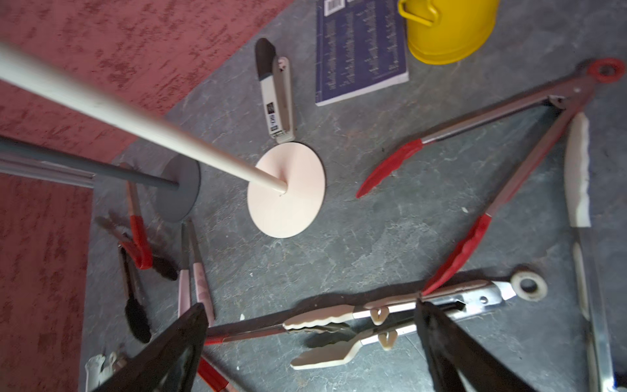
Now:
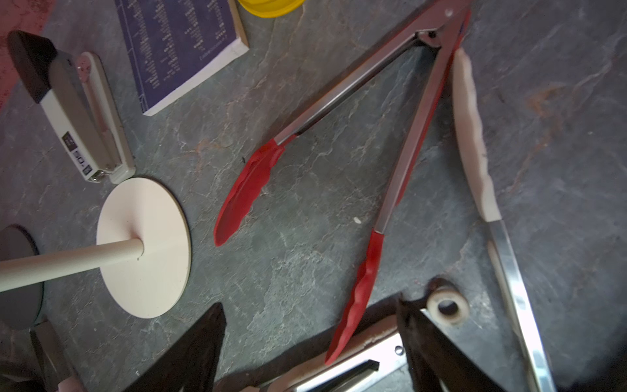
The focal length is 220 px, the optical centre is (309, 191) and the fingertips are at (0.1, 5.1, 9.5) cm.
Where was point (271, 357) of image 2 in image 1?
[366, 289]
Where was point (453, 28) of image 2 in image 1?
[577, 99]
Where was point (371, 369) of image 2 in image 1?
[457, 309]
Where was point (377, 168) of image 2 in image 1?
[491, 178]
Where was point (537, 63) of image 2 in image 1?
out of view
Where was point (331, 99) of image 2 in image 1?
[471, 124]
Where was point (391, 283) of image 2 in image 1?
[482, 260]
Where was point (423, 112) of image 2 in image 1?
[541, 146]
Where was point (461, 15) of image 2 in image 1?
[586, 93]
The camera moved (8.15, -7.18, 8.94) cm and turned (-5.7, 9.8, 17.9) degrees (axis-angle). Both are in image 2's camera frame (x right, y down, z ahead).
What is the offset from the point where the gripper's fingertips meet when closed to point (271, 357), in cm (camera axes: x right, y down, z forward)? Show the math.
In image 1: (366, 289)
Lens distortion: small
Corrected for the turn = (366, 289) rotated by (5.7, -9.8, -17.9) degrees = (348, 246)
Shift in y = 246 − 357 = -111 px
Pixels from centre = 246 − 191 = 55 px
Depth = (focal length × move down − pixels from centre × move ahead) ÷ shift = (220 × (-7.18) − 55 × 8.94) ÷ (-111) = (-1579.6 − 491.7) ÷ (-111) = -2071.3 ÷ (-111) = 18.7 cm
Right of the camera ≈ -3.2 cm
Down from the camera ≈ 13.2 cm
From the fingertips = (right, down, depth) − fingertips = (-3.2, 13.2, 18.7) − (0.1, 5.1, 9.5) = (-3.3, 8.1, 9.2) cm
Between the fingers? no
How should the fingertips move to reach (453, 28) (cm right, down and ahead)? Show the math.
In image 1: (577, 99)
Lens distortion: small, but non-square pixels can throw off triangulation
Depth ≈ 13.1 cm
Right of the camera ≈ 8.6 cm
Down from the camera ≈ -9.1 cm
From the fingertips = (right, down, depth) − fingertips = (8.6, -9.1, 13.1) − (0.1, 5.1, 9.5) = (8.5, -14.2, 3.6) cm
Between the fingers? no
